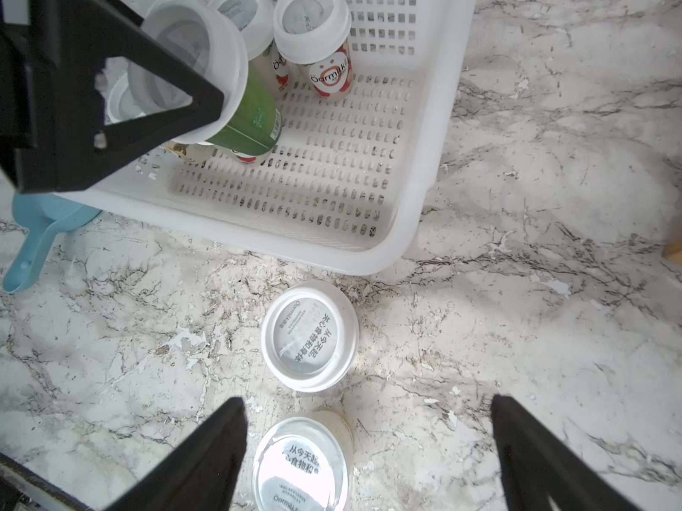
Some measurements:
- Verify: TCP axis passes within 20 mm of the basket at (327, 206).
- Nope.
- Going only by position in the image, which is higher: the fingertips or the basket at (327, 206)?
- The basket at (327, 206).
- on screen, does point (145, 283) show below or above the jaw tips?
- Above.
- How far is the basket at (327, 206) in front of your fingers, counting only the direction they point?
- Approximately 9 in.
